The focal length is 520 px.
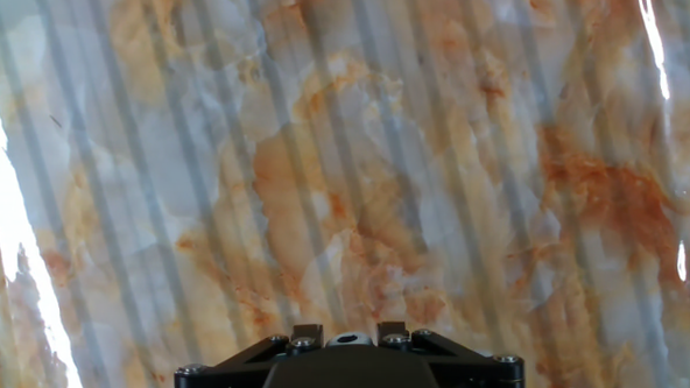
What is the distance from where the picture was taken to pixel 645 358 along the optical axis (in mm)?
420

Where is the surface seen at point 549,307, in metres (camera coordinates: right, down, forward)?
(0.164, 0.091, 0.421)

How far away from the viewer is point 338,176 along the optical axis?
42.2 cm

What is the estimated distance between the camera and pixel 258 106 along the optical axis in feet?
1.378

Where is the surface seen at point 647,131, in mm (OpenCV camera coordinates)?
(236, -49, 409)

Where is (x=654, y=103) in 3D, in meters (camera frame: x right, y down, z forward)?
(0.241, -0.071, 0.408)

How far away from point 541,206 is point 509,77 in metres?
0.105

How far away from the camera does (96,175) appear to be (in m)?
0.429

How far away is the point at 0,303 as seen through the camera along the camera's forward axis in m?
0.438

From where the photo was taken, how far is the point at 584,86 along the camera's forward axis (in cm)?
40.9

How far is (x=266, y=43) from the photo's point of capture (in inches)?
16.40

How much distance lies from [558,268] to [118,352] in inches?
14.35

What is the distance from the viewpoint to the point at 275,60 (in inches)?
16.43

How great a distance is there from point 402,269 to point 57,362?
29.6 centimetres

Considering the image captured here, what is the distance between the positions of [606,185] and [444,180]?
0.127 m

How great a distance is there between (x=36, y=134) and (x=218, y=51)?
0.530ft

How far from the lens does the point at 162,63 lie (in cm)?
42.1

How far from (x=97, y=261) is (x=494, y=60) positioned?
35.7 cm
